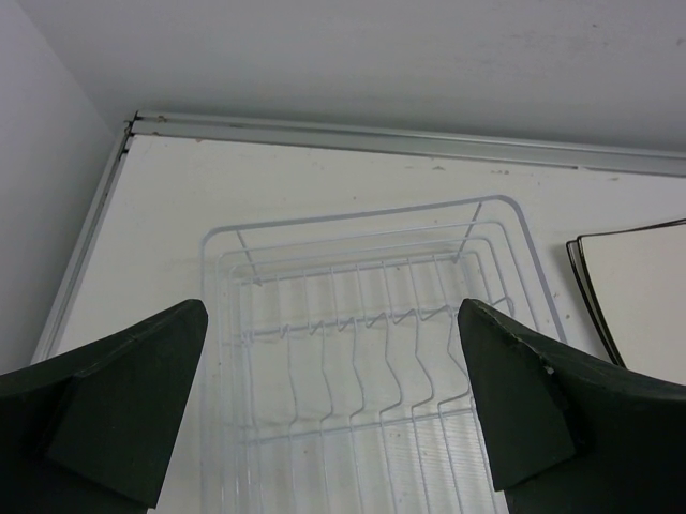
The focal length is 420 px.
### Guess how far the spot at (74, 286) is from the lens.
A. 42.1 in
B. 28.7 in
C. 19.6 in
C

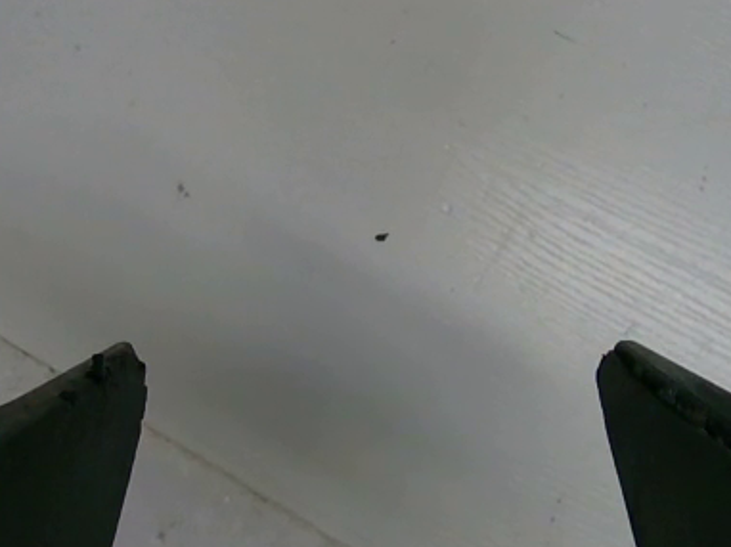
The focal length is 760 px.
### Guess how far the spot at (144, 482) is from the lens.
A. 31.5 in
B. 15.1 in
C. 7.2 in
B

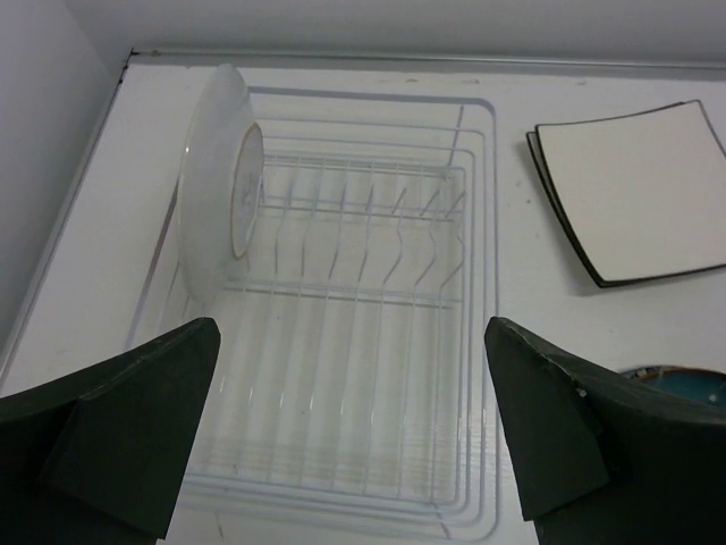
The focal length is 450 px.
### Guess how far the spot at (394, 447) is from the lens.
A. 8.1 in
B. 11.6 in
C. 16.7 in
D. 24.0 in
C

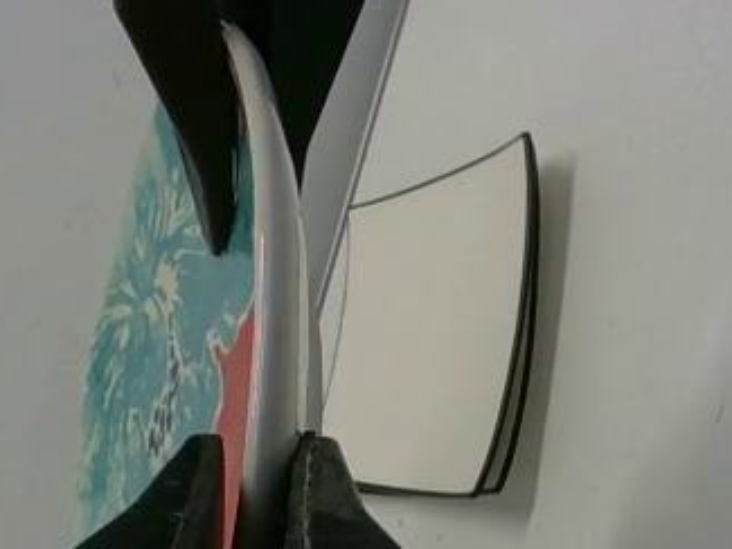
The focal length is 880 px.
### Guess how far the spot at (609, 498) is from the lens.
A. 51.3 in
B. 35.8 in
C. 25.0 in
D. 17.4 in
D

